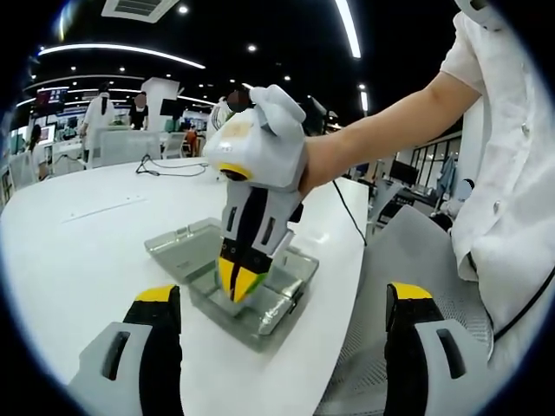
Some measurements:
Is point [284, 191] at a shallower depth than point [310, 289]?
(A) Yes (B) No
A
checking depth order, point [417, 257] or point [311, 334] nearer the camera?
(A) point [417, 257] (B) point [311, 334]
B
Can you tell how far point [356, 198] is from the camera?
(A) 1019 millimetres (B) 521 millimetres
A
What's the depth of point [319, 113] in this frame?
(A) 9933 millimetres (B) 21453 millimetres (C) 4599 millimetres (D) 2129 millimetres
D
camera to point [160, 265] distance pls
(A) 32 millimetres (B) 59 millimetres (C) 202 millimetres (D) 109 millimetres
C
